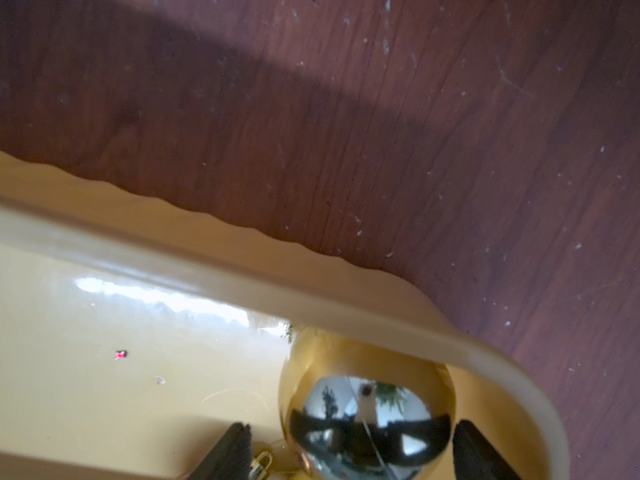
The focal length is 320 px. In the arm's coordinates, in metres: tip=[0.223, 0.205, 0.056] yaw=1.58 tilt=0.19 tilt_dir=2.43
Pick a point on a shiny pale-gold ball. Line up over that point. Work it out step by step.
Shiny pale-gold ball: pixel (367, 415)
Spot straight below the gripper: (355, 442)
Gap right in the picture ≈ 0.002 m
Gap up in the picture ≈ 0.017 m
Picture right, in the arm's axes = (cos(yaw), sin(yaw)) = (cos(1.58), sin(1.58)) = (-0.009, 1.000)
Picture up, in the arm's axes = (-sin(yaw), cos(yaw)) = (-1.000, -0.009)
Move = gap right · picture right + gap up · picture up = 0.002 · (-0.009, 1.000) + 0.017 · (-1.000, -0.009) = (-0.017, 0.002) m
Goal = tip + move = (0.223, 0.205) + (-0.017, 0.002) = (0.206, 0.207) m
Length of the move = √((-0.017)² + 0.002²) = 0.017 m
Lined up before moving (within 0.02 m)? 0.017 < 0.02, so yes
